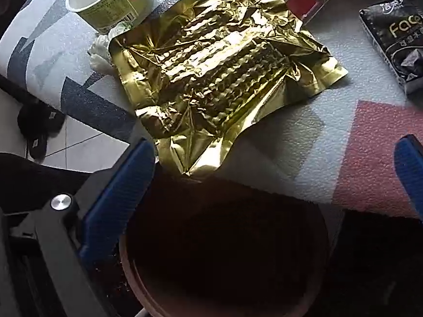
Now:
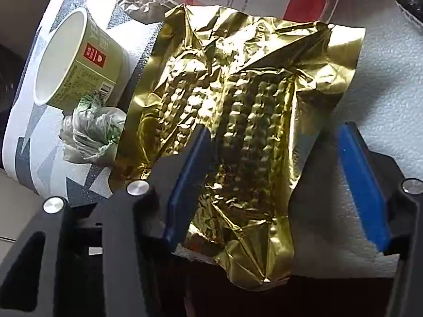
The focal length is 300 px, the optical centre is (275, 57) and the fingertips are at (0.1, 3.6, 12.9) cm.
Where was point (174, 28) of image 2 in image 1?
out of view
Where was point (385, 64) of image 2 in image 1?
[340, 53]
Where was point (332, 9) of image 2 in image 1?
[319, 8]
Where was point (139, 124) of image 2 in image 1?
[161, 42]
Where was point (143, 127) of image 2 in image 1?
[163, 45]
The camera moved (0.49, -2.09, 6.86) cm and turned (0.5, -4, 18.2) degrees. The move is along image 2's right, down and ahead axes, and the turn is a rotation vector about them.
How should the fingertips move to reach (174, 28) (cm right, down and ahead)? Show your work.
Same point in image 1: out of view, so can't triangulate
Depth ≈ 15.3 cm
Right of the camera ≈ -5.4 cm
Down from the camera ≈ -1.5 cm
From the fingertips = (right, down, depth) − fingertips = (-5.4, -1.5, 15.3) − (0.1, 3.6, 12.9) = (-5.5, -5.1, 2.4) cm
If I closed now, would that point be between the fingertips? no
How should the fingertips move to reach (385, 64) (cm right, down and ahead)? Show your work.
Same point in image 1: (340, 53)
Lens distortion: small
With the camera's turn undone = (340, 53) rotated by (-0.5, 4, -18.2) degrees = (358, 32)
Shift in y = 32 − 64 = -32 px
Pixels from centre = 32 − 57 = -25 px
Depth = (focal length × move down − pixels from centre × move ahead) / shift = (300 × (-2.09) − (-25) × 6.86) / (-32) = (-627 − (-171.5)) / (-32) = -455.5 / (-32) = 14.2 cm
Right of the camera ≈ 5.5 cm
Down from the camera ≈ 0.4 cm
From the fingertips = (right, down, depth) − fingertips = (5.5, 0.4, 14.2) − (0.1, 3.6, 12.9) = (5.4, -3.2, 1.3) cm
If I closed now, would that point be between the fingertips? no
